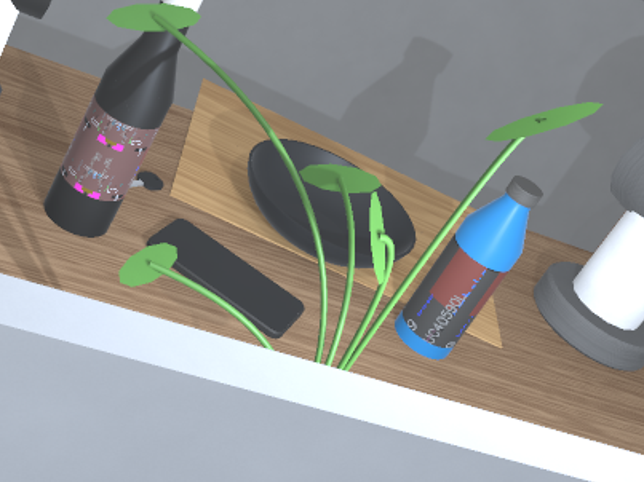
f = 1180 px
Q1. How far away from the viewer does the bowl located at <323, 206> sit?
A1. Roughly 122.4cm.

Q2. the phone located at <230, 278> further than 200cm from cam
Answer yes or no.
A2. No.

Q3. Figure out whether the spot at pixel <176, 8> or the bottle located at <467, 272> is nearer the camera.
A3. Pretty sure it's the spot at pixel <176, 8>.

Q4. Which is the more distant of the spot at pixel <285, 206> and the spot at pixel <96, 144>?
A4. Probably the spot at pixel <285, 206>.

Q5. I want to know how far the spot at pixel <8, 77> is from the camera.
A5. Roughly 113.1cm.

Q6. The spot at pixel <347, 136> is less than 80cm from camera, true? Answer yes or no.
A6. No.

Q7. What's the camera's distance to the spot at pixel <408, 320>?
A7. That's 110.0cm.

